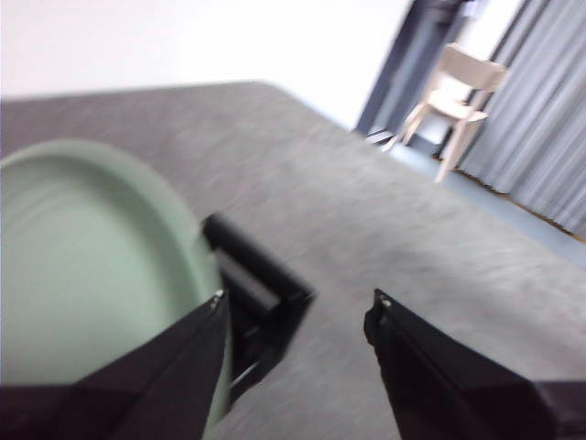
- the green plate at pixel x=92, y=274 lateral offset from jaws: Left 12.0 cm
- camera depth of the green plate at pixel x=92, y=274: 24.3 cm
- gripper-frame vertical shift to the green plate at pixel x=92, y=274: Down 4.3 cm
